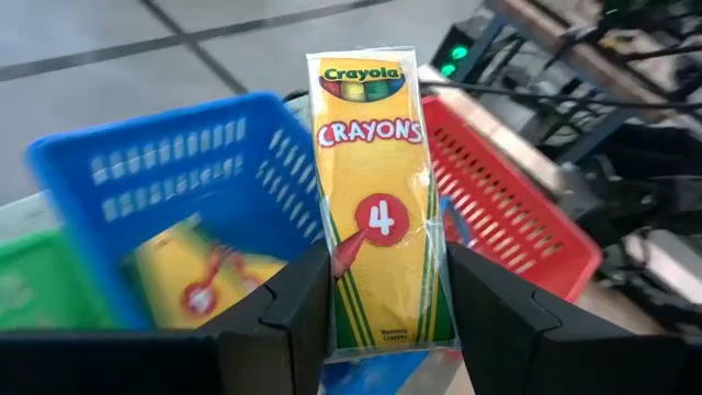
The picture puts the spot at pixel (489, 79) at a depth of 93 inches.
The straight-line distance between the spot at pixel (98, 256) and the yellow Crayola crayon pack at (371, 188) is 4 inches.
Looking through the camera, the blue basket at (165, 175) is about 7 inches away.
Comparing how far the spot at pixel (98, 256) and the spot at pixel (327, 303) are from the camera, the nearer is the spot at pixel (327, 303).
